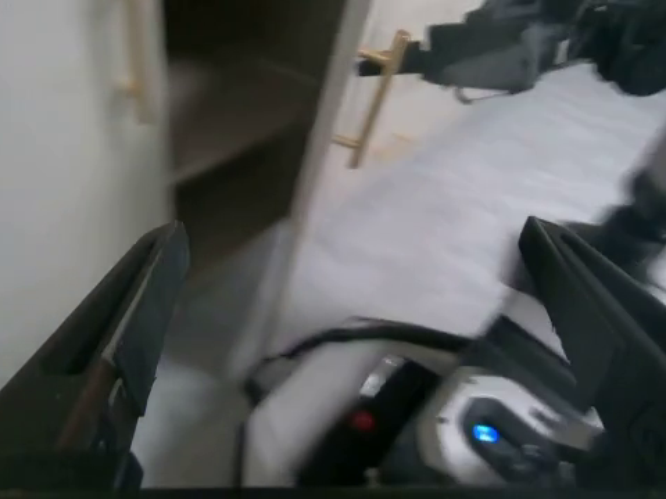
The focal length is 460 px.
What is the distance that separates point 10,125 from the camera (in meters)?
0.334

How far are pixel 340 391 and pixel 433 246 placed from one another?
622 mm

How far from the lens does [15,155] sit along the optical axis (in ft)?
1.159

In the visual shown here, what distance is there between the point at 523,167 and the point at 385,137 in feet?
2.256

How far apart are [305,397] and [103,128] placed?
0.399 metres

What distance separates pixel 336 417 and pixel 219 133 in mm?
418

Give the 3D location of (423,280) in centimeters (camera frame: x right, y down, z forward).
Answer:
(21.4, 7.3, 107.7)

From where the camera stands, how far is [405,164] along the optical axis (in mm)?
1274

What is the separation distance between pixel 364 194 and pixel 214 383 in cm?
59.4

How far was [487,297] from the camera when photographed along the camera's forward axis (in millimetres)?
1117

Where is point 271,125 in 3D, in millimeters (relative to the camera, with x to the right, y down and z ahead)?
(-92, -185, 675)

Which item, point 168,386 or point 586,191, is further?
point 586,191

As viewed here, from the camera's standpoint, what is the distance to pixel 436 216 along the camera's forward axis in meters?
1.205

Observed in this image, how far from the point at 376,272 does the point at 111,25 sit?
780 mm

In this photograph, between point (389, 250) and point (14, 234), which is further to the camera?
point (389, 250)

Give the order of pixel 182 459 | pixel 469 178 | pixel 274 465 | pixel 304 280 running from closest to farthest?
pixel 274 465, pixel 182 459, pixel 304 280, pixel 469 178

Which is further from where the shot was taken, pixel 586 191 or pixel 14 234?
pixel 586 191

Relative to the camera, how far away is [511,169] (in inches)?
56.43

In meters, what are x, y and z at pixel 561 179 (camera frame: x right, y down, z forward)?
(0.753, -0.231, 1.510)

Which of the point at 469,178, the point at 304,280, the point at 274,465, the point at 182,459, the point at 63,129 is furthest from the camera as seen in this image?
the point at 469,178

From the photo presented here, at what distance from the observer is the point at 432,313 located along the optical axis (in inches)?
40.69

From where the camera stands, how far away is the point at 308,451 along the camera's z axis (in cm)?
55.3

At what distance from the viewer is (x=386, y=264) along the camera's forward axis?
1.065 metres
